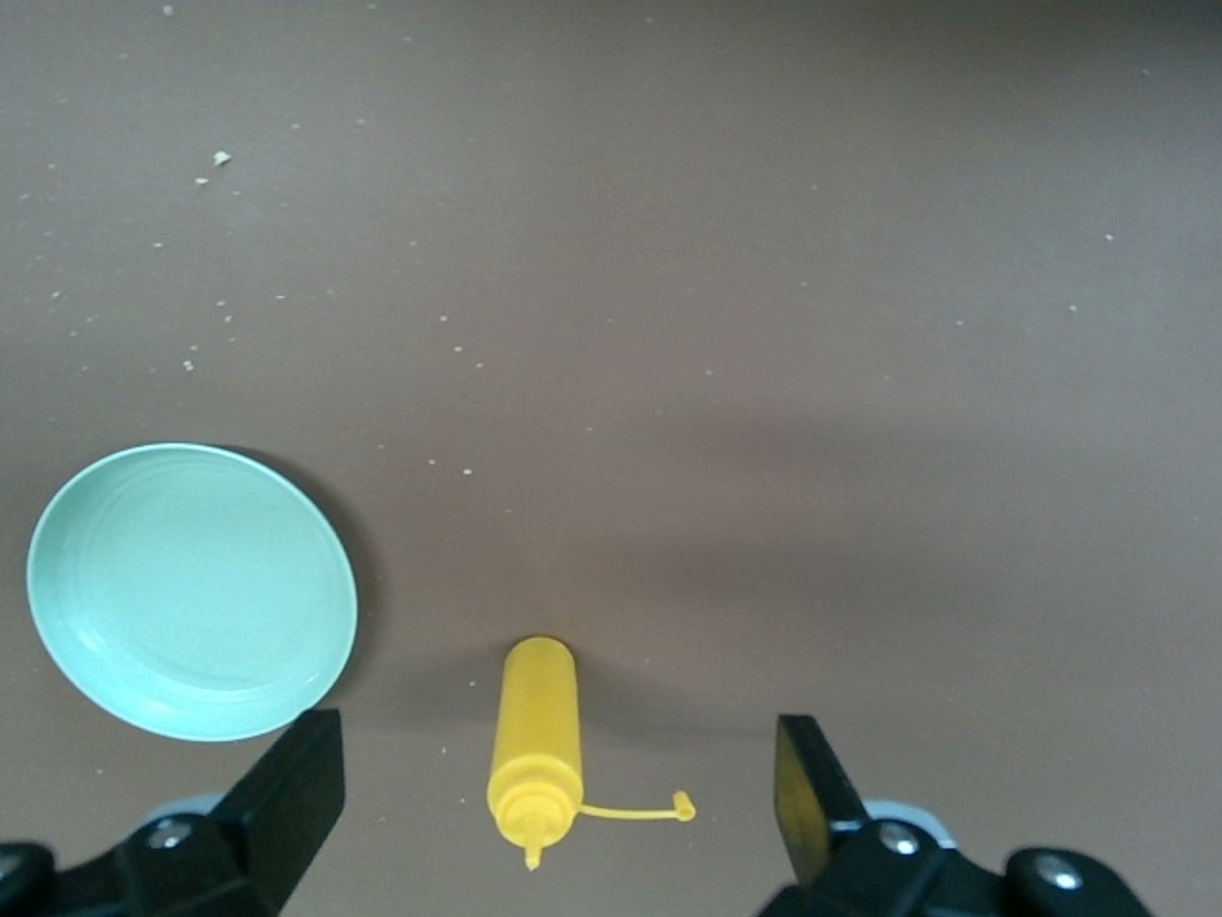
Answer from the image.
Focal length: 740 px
The true width of the mint-green plate is 198 millimetres.
The real-world distance between the mint-green plate seen at 193,591 and the yellow squeeze bottle seen at 537,788 is approximately 273 millimetres.
The depth of the mint-green plate is 475 millimetres.
